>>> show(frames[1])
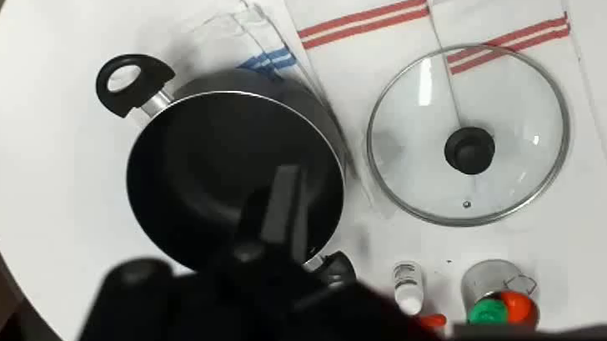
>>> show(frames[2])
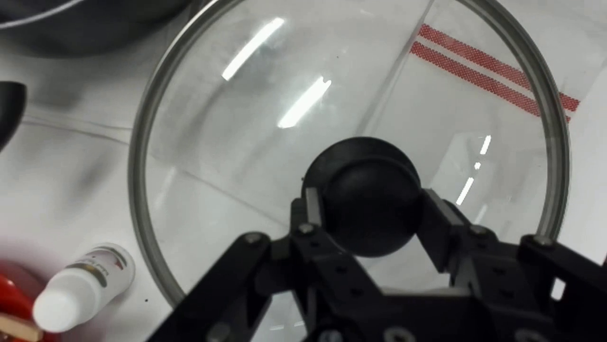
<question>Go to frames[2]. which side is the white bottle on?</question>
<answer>left</answer>
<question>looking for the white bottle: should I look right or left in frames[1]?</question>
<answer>right</answer>
